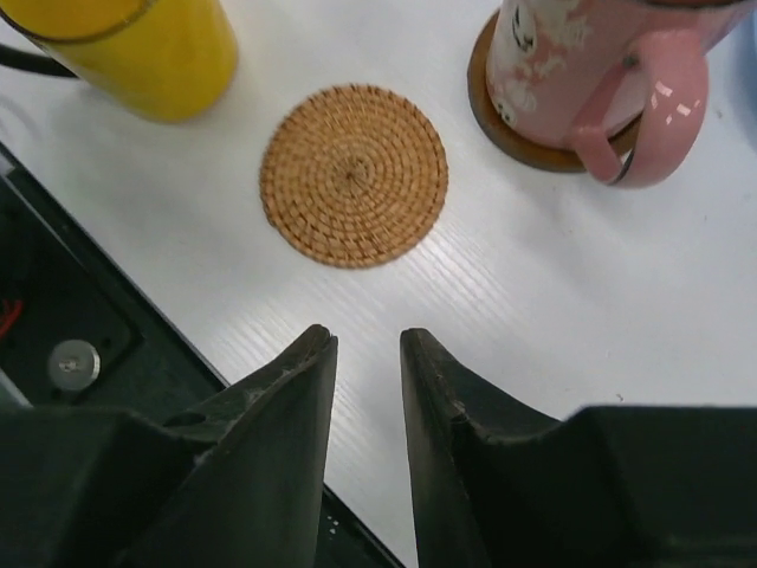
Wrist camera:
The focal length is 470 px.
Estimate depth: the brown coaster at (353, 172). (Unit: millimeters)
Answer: 265 mm.
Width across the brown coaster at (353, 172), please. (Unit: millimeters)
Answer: 106 mm.
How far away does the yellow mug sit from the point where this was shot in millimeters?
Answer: 220 mm.
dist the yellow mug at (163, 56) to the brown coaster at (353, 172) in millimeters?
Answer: 109 mm.
